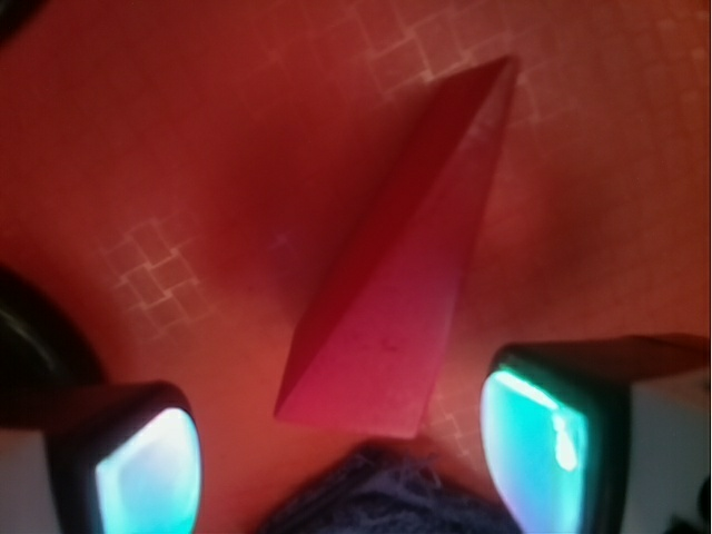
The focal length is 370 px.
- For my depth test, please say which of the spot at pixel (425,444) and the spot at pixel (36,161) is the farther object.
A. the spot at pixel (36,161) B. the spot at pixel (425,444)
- B. the spot at pixel (425,444)
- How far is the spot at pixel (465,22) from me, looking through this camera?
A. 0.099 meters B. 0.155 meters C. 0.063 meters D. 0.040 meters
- C. 0.063 meters
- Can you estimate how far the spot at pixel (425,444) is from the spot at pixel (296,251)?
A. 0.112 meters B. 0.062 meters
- B. 0.062 meters
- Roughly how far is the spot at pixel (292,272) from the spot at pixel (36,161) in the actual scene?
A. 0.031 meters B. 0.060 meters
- B. 0.060 meters
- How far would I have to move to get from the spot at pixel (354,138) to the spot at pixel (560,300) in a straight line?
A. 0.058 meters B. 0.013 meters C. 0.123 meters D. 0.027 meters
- A. 0.058 meters
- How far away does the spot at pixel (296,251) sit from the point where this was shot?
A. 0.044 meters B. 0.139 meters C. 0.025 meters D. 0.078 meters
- D. 0.078 meters
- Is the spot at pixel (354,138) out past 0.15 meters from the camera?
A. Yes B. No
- B. No
